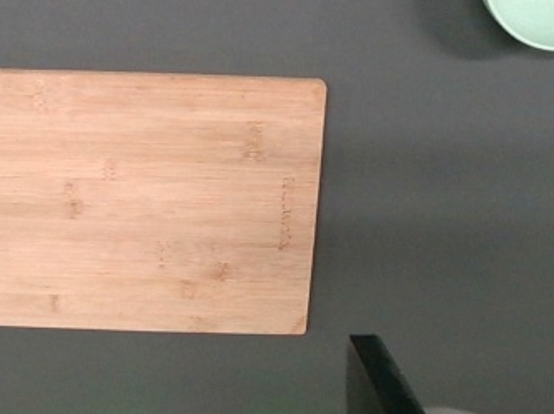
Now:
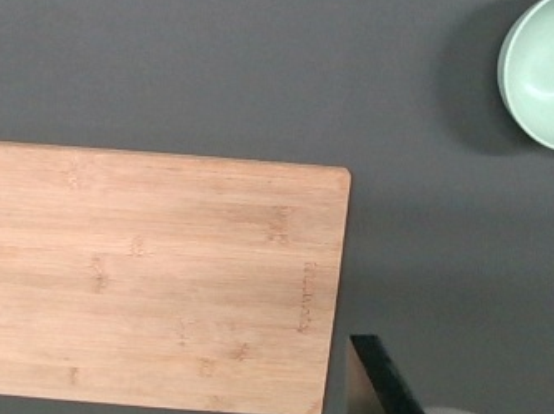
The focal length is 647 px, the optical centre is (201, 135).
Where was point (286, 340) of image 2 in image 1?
[268, 257]
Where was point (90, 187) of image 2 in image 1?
[58, 110]
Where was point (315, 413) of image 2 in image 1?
[299, 329]
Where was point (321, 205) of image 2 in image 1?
[297, 118]
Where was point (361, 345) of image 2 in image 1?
on the gripper
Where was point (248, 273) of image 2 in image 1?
[225, 191]
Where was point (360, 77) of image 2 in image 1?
out of view
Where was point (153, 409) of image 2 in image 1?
[138, 333]
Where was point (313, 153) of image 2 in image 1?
[287, 65]
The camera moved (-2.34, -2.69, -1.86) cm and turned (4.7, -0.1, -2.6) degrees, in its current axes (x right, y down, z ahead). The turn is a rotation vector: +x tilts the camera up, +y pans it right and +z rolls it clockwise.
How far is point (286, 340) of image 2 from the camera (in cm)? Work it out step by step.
Match in image 1: (268, 257)
Lens distortion: small
Corrected for the turn = (268, 257) rotated by (-4.7, 0.1, 2.6) degrees = (264, 316)
Disparity in y = 316 - 340 = -24 px
Pixels from centre = 316 - 135 = 181 px
Depth = (focal length × move down - pixels from centre × move ahead) / disparity = (647 × (-2.69) - 181 × (-1.86)) / (-24) = (-1740.43 - (-336.66)) / (-24) = -1403.77 / (-24) = 58.5 cm
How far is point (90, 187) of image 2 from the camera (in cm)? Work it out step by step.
Match in image 1: (58, 110)
Lens distortion: small
Corrected for the turn = (58, 110) rotated by (-4.7, 0.1, 2.6) degrees = (59, 157)
Disparity in x = 59 - 90 = -31 px
Pixels from centre = 59 - 201 = -142 px
Depth = (focal length × move right - pixels from centre × move ahead) / disparity = (647 × (-2.34) - (-142) × (-1.86)) / (-31) = (-1513.98 - 264.12) / (-31) = -1778.1 / (-31) = 57.4 cm
